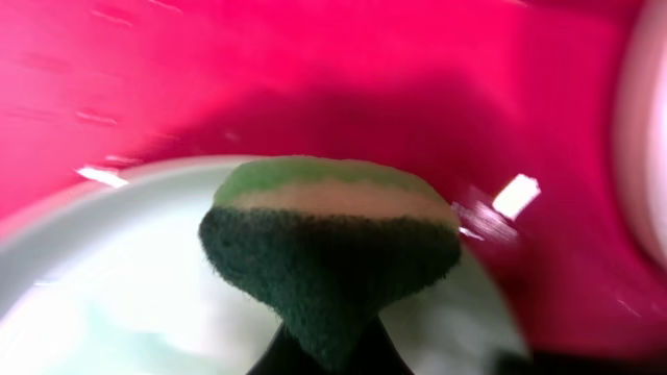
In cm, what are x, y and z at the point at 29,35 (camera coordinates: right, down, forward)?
(-8.3, -4.2, 9.2)

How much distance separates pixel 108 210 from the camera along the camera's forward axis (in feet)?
0.314

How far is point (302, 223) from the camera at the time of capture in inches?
2.48

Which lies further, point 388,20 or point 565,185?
point 565,185

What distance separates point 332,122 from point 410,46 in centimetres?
3.9

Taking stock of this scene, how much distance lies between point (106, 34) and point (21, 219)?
5.8cm

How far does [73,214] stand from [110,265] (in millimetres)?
18

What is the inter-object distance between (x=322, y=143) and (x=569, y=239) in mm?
112

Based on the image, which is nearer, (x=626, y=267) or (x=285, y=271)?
(x=285, y=271)

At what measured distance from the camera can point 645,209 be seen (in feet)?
0.485

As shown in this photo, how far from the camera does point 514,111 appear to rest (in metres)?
0.129

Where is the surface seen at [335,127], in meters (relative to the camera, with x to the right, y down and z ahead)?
(0.000, -0.020, 0.113)

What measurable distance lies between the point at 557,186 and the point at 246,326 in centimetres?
12.9

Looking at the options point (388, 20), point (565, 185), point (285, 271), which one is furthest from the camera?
point (565, 185)

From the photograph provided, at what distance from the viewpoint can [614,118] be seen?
0.462 ft

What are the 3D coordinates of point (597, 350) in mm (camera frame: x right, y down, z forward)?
(118, 72, 150)

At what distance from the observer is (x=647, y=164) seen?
147mm

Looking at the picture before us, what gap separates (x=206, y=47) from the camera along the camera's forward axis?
10.2cm

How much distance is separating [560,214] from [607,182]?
1.06 inches

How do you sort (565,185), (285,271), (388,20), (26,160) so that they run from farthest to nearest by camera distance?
(565,185) > (388,20) > (26,160) > (285,271)

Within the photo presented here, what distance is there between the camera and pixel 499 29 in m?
0.125

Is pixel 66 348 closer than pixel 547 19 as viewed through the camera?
Yes

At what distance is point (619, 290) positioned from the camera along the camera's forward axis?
0.489ft
